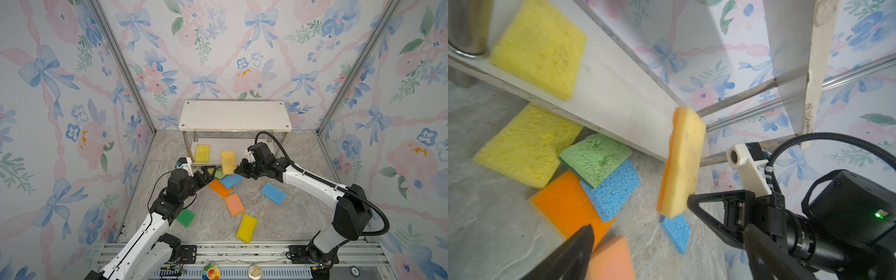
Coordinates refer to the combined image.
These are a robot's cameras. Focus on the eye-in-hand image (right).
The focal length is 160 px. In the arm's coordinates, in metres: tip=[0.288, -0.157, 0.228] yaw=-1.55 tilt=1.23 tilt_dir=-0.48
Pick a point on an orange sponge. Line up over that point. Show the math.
Orange sponge: pixel (564, 203)
Going straight down, the gripper lands at: (533, 238)
Gap right in the picture ≈ 0.017 m
Gap up in the picture ≈ 0.040 m
Picture right, in the arm's axes = (cos(yaw), sin(yaw)) = (cos(-1.55), sin(-1.55)) = (0.021, -1.000)
Picture up, in the arm's axes = (-sin(yaw), cos(yaw)) = (1.000, 0.021)
Move = gap right * picture right + gap up * picture up = 0.017 * (0.021, -1.000) + 0.040 * (1.000, 0.021) = (0.040, -0.016) m
Goal = tip + move = (0.288, -0.157) + (0.040, -0.016) = (0.328, -0.173) m
Distance to move = sqrt(0.040^2 + (-0.016)^2) = 0.043 m
Lined up before moving (within 0.02 m)? 0.043 >= 0.02, so no
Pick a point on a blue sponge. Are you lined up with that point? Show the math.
Blue sponge: pixel (613, 191)
Going straight down, the gripper lands at: (533, 238)
Gap right in the picture ≈ 0.084 m
Gap up in the picture ≈ 0.066 m
Picture right, in the arm's axes = (cos(yaw), sin(yaw)) = (cos(-1.55), sin(-1.55)) = (0.021, -1.000)
Picture up, in the arm's axes = (-sin(yaw), cos(yaw)) = (1.000, 0.021)
Move = gap right * picture right + gap up * picture up = 0.084 * (0.021, -1.000) + 0.066 * (1.000, 0.021) = (0.068, -0.083) m
Goal = tip + move = (0.288, -0.157) + (0.068, -0.083) = (0.356, -0.240) m
Distance to move = sqrt(0.068^2 + (-0.083)^2) = 0.107 m
Lined up (within 0.02 m)? 0.107 >= 0.02, so no
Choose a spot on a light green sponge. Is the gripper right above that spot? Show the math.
Light green sponge: pixel (595, 157)
Going straight down, the gripper lands at: (533, 238)
Gap right in the picture ≈ 0.035 m
Gap up in the picture ≈ 0.107 m
Picture right, in the arm's axes = (cos(yaw), sin(yaw)) = (cos(-1.55), sin(-1.55)) = (0.021, -1.000)
Picture up, in the arm's axes = (-sin(yaw), cos(yaw)) = (1.000, 0.021)
Move = gap right * picture right + gap up * picture up = 0.035 * (0.021, -1.000) + 0.107 * (1.000, 0.021) = (0.108, -0.033) m
Goal = tip + move = (0.288, -0.157) + (0.108, -0.033) = (0.396, -0.190) m
Distance to move = sqrt(0.108^2 + (-0.033)^2) = 0.113 m
Lined up (within 0.02 m)? 0.113 >= 0.02, so no
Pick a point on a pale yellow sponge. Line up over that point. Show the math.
Pale yellow sponge: pixel (528, 145)
Going straight down, the gripper lands at: (533, 238)
Gap right in the picture ≈ -0.047 m
Gap up in the picture ≈ 0.103 m
Picture right, in the arm's axes = (cos(yaw), sin(yaw)) = (cos(-1.55), sin(-1.55)) = (0.021, -1.000)
Picture up, in the arm's axes = (-sin(yaw), cos(yaw)) = (1.000, 0.021)
Move = gap right * picture right + gap up * picture up = -0.047 * (0.021, -1.000) + 0.103 * (1.000, 0.021) = (0.102, 0.049) m
Goal = tip + move = (0.288, -0.157) + (0.102, 0.049) = (0.390, -0.108) m
Distance to move = sqrt(0.102^2 + 0.049^2) = 0.113 m
Lined up before moving (within 0.02 m)? 0.113 >= 0.02, so no
